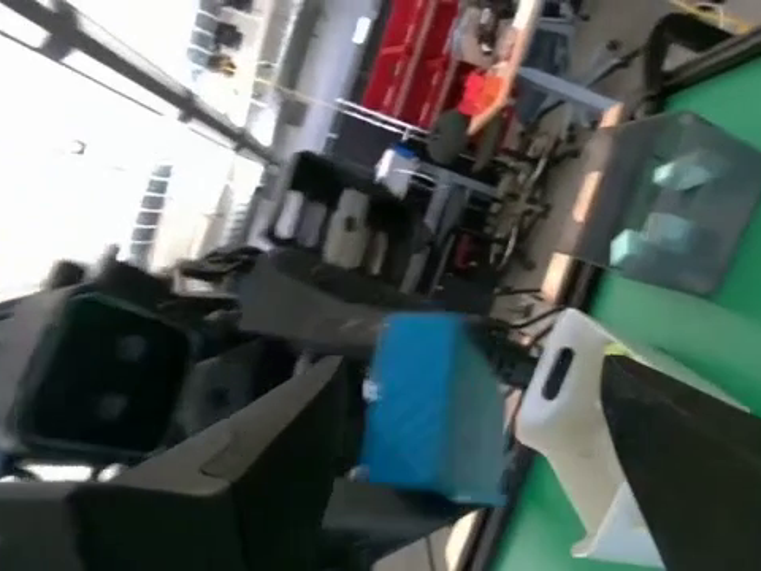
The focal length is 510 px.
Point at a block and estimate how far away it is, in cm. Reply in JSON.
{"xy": [424, 402], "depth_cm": 9.5}
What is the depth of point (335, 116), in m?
3.999
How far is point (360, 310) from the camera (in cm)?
14.3
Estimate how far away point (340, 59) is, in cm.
402.7
